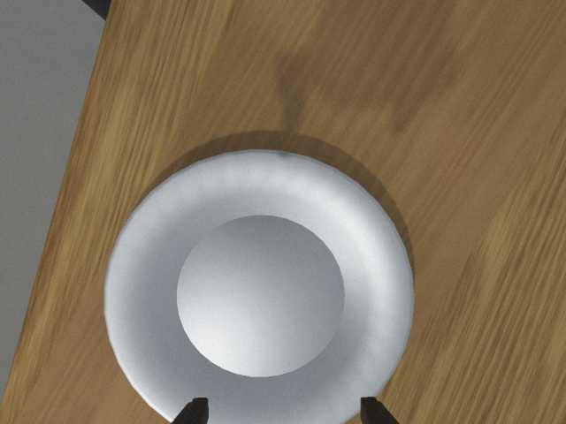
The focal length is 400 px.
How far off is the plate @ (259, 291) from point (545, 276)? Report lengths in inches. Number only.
8.7
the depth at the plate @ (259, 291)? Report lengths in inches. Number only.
11.7
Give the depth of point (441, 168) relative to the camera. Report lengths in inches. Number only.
11.6
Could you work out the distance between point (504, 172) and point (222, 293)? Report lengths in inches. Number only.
9.0
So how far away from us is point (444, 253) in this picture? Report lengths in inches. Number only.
11.9
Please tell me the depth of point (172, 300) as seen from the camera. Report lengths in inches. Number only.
11.6
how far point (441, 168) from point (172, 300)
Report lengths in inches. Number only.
8.8
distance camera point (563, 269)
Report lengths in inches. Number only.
12.1
